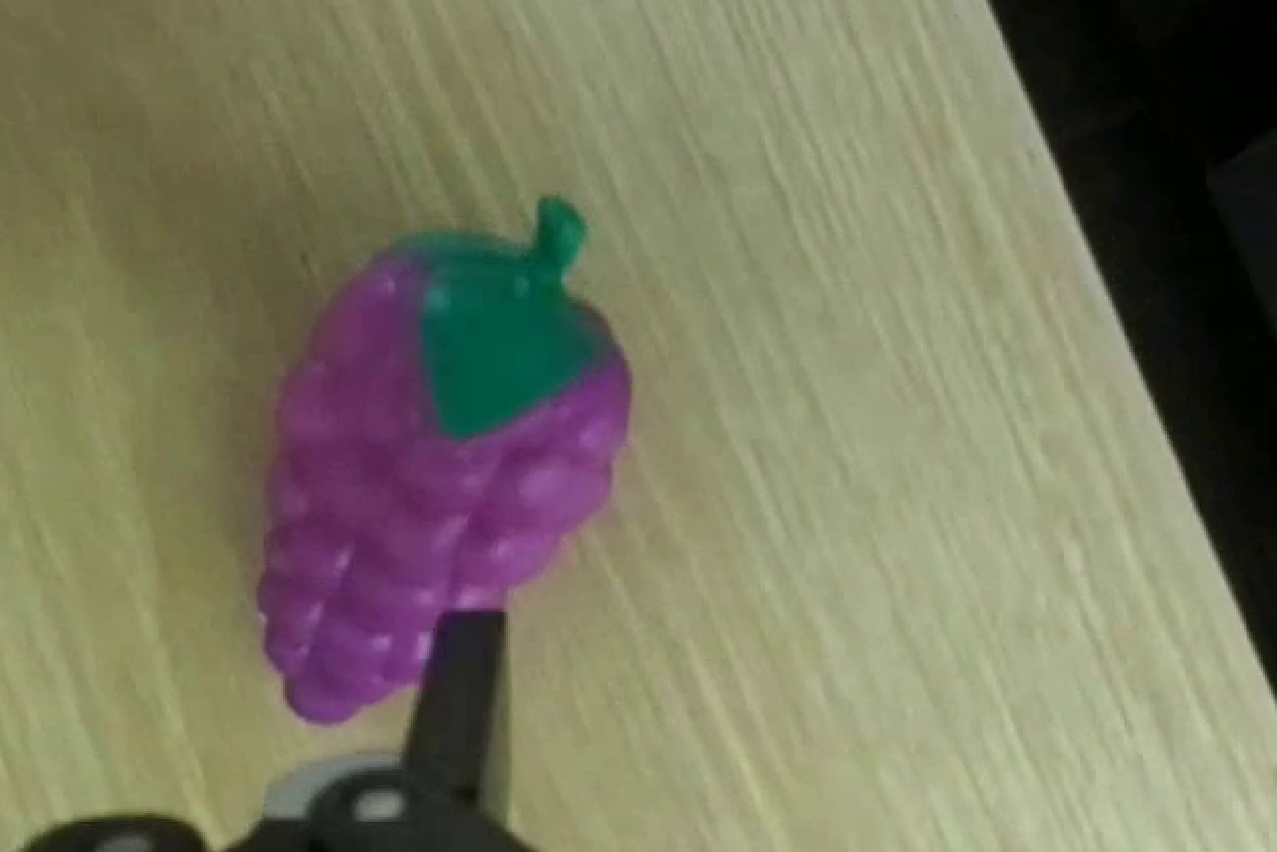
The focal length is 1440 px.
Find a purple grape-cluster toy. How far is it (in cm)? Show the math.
Location: (451, 420)
Endpoints: (315, 325), (534, 573)
Apparent size = √((534 - 315)² + (573 - 325)²) = 331 px
Actual size ≈ 4.6 cm
Distance = focal length · actual size / apparent size = 1440 · 4.6 / 331 = 20.0 cm
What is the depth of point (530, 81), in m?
0.229
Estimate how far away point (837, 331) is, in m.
0.226
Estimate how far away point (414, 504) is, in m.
0.197
